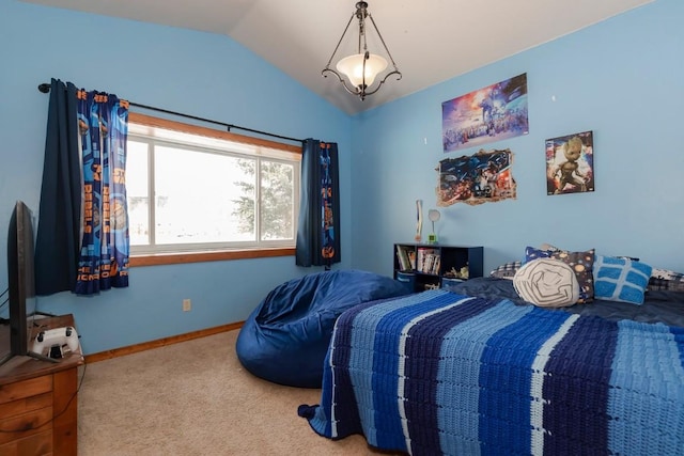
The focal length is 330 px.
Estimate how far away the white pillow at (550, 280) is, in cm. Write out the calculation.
Opposite edges: (512, 282), (578, 282)
True size ≈ 36.1 cm
Size in the image = 578 − 512 = 66 px
Depth = focal length × true size / size in the image = 330 × 36.1 / 66 = 180.5 cm
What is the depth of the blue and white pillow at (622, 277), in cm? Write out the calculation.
Opposite edges: (593, 273), (652, 273)
True size ≈ 35.3 cm
Size in the image = 652 − 593 = 59 px
Depth = focal length × true size / size in the image = 330 × 35.3 / 59 = 197.4 cm
